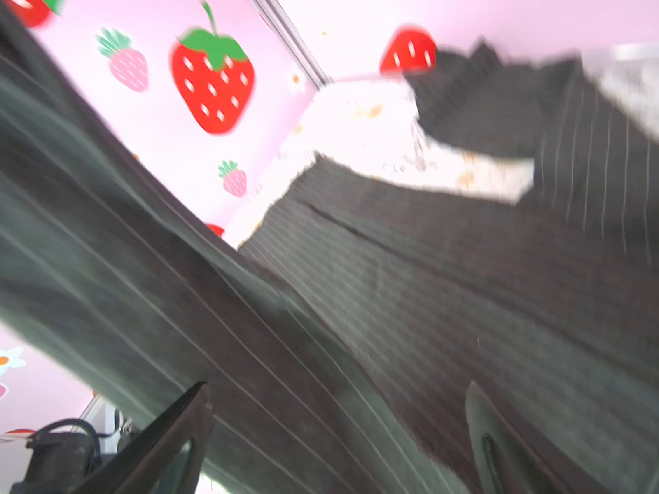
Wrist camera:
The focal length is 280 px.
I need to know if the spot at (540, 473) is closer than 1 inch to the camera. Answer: No.
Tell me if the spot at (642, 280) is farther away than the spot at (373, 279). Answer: No.
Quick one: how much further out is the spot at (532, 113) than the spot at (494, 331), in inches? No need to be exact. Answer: Something like 2 inches.
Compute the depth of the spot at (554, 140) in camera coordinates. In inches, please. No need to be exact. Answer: It's roughly 10 inches from the lens.
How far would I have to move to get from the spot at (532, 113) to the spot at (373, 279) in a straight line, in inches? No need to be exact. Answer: Straight line: 10 inches.
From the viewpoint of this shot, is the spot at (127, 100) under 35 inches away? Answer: Yes.
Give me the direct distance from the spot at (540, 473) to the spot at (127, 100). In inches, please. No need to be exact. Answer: About 28 inches.
